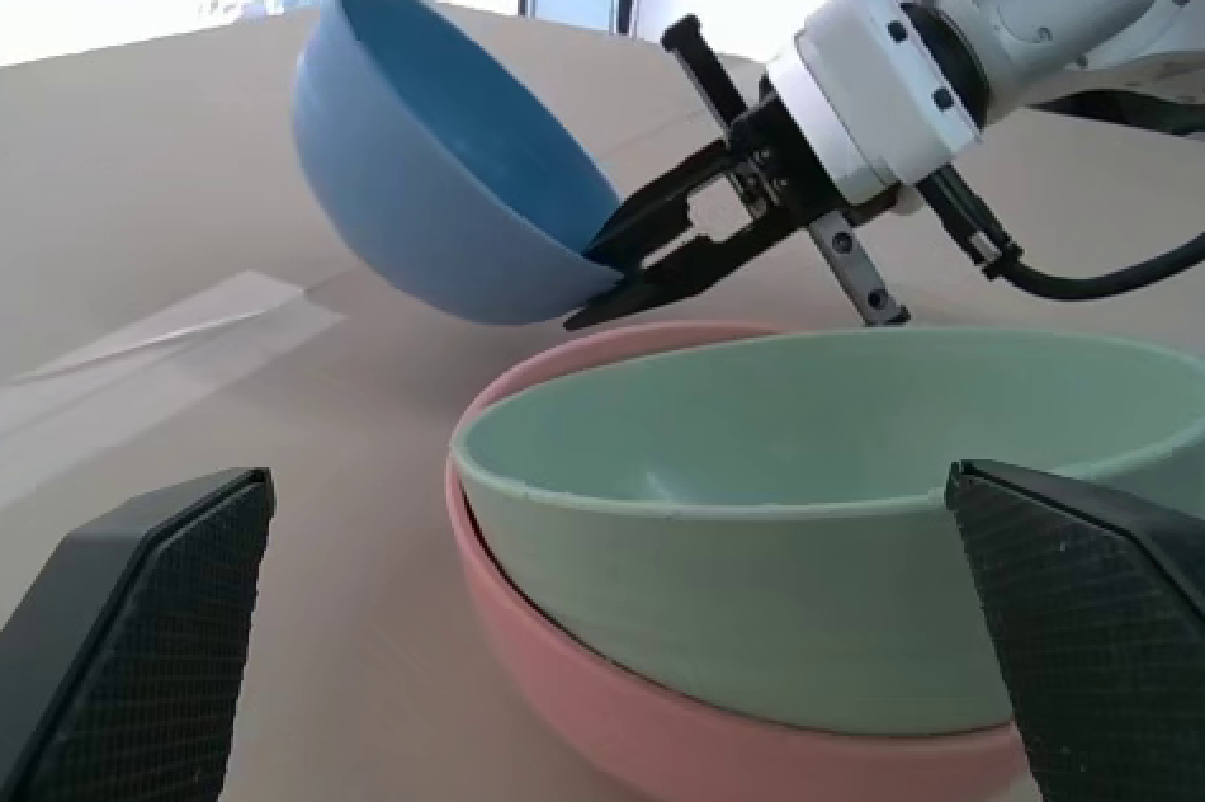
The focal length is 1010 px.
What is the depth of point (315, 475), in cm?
30.7
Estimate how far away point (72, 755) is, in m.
0.061
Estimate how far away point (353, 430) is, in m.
0.330
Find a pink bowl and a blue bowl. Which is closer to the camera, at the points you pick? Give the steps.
Pink bowl: at (752, 775), depth ≈ 15.9 cm
Blue bowl: at (440, 171), depth ≈ 27.9 cm
Comparison: 15.9 < 27.9
Closer to the camera: pink bowl
